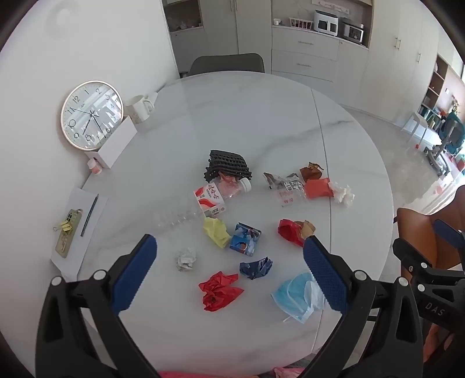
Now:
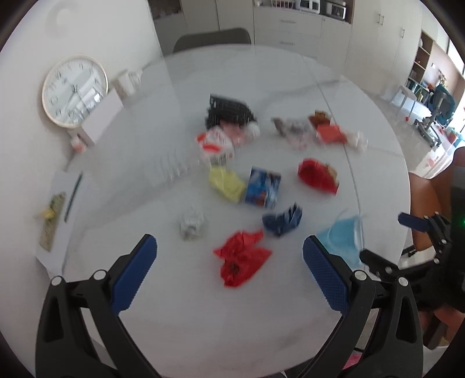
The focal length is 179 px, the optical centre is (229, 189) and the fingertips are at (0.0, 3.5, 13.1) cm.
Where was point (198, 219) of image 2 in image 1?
[191, 258]
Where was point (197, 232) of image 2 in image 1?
[190, 267]
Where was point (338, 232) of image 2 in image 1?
[297, 285]
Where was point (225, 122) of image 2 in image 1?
[222, 174]
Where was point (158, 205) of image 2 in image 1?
[161, 241]
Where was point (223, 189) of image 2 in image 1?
[213, 237]
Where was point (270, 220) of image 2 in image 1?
[245, 268]
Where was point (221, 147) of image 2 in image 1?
[214, 203]
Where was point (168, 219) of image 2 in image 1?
[168, 253]
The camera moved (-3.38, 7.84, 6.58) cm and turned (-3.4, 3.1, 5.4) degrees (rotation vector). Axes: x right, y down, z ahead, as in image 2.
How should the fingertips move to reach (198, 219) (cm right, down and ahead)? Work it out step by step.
Match in image 1: (191, 258)
Lens distortion: too large to triangulate
Depth ~ 27.2 cm
Right of the camera = (x - centre x) * depth / focal length = (198 - 229) * 27.2 / 179 = -4.7 cm
Down from the camera = (y - centre y) * depth / focal length = (219 - 189) * 27.2 / 179 = 4.6 cm
Offset = (right, down, depth) - fingertips = (-4.7, 4.6, 27.2) - (0.0, 3.5, 13.1) = (-4.7, 1.1, 14.1) cm
Would the fingertips close on that exact spot? no
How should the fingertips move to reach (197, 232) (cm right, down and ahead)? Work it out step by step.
Match in image 1: (190, 267)
Lens distortion: too large to triangulate
Depth ~ 26.6 cm
Right of the camera ~ -4.9 cm
Down from the camera ~ 6.6 cm
Offset = (right, down, depth) - fingertips = (-4.9, 6.6, 26.6) - (0.0, 3.5, 13.1) = (-4.9, 3.1, 13.5) cm
Would the fingertips close on that exact spot? no
